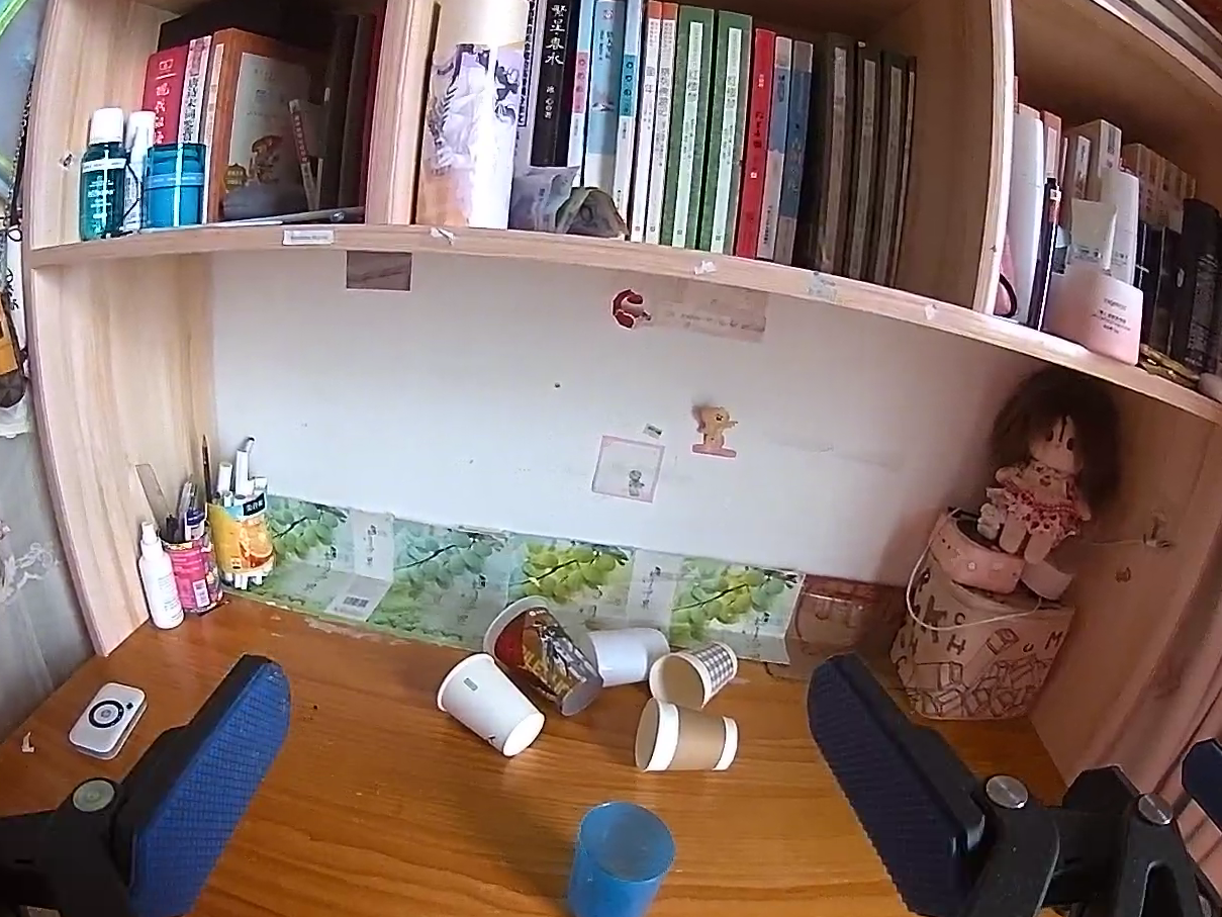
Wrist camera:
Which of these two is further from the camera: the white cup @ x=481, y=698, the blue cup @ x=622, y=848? the white cup
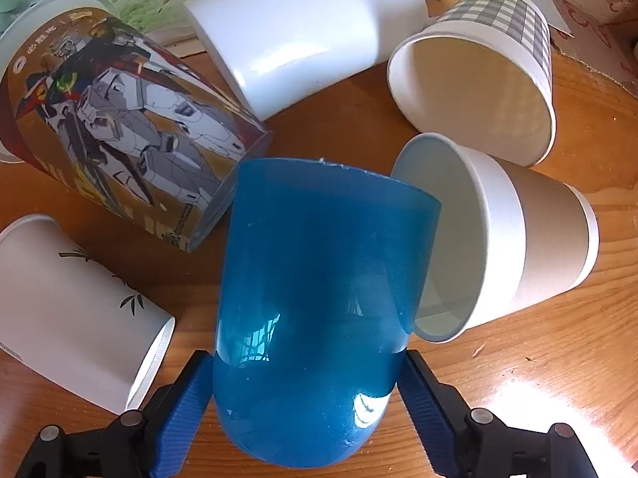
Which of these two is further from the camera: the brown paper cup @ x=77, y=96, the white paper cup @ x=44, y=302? the white paper cup
